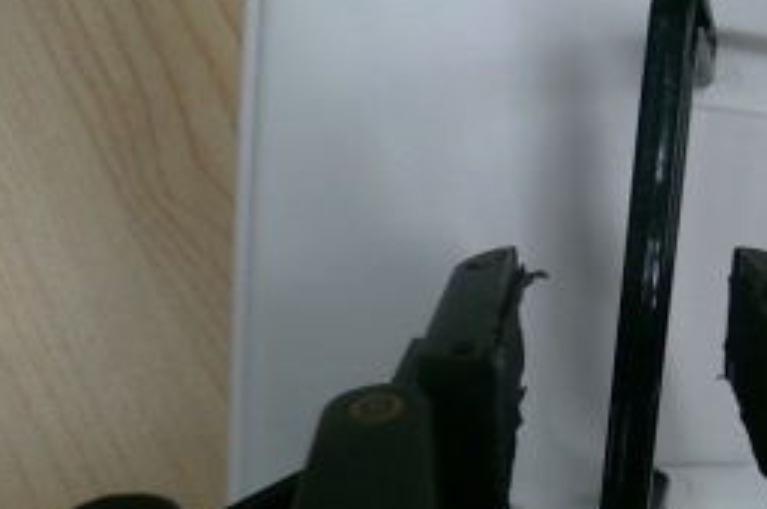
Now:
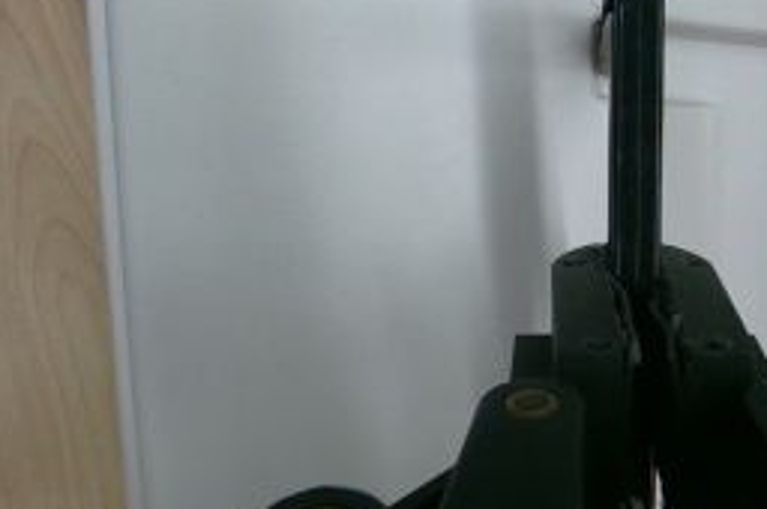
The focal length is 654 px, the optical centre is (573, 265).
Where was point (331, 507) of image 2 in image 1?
on the gripper
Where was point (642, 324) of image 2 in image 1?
on the gripper
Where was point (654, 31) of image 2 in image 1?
moved
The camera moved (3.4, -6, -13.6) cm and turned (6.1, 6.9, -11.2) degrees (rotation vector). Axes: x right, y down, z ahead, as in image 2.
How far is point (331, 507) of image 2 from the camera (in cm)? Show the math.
Same point in image 1: it moves with the camera, so can't triangulate
Depth by eye ≈ 6.0 cm
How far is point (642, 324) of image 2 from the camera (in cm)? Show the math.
Same point in image 1: it moves with the camera, so can't triangulate
Depth by eye ≈ 9.4 cm
